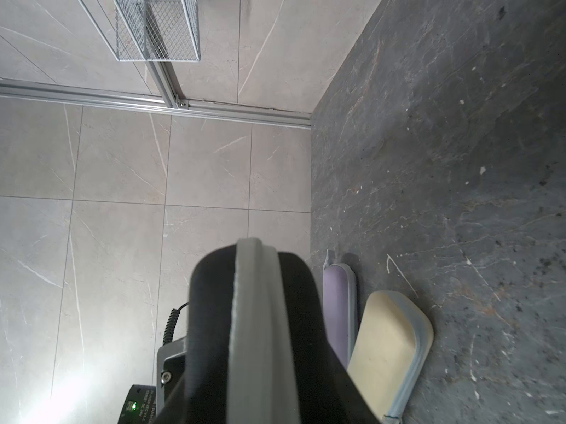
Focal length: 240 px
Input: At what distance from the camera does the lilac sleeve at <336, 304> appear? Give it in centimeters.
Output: roughly 41.2 cm
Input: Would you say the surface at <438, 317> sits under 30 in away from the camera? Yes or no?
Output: yes
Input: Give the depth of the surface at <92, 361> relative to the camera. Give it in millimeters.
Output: roughly 617 mm
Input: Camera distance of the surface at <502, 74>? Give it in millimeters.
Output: roughly 208 mm
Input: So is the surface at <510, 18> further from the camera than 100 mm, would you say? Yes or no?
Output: yes
